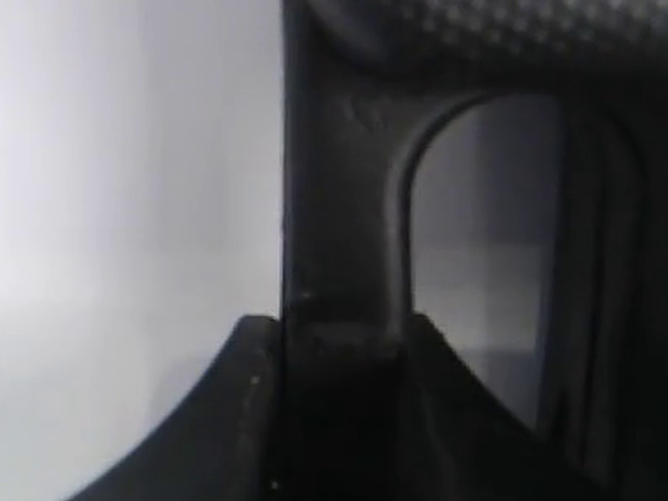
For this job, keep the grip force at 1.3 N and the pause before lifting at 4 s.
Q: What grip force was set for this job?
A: 1.3 N
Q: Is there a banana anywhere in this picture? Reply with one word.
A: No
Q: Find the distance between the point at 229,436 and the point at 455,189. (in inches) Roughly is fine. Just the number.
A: 3
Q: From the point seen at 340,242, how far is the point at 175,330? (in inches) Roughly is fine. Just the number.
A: 2
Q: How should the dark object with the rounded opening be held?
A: Grip its straight side bar firmly
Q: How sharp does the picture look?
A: It is rather blurry, with soft edges and little fine detail.
